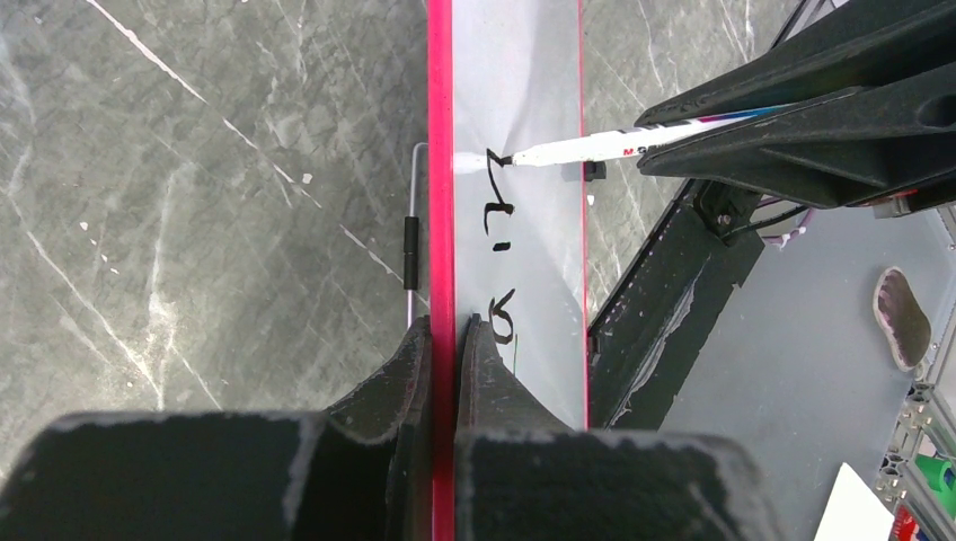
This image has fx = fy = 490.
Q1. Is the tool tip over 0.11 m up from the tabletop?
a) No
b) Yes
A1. b

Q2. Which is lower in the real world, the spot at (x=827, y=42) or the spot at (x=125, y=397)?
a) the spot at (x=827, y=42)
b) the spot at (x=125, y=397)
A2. b

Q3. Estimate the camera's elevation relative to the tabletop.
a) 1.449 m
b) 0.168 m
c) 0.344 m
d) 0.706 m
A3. c

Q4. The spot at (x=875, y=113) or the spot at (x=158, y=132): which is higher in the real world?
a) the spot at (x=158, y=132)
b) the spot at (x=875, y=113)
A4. b

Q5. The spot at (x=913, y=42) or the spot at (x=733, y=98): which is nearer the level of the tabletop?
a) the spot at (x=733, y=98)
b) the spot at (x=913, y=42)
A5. a

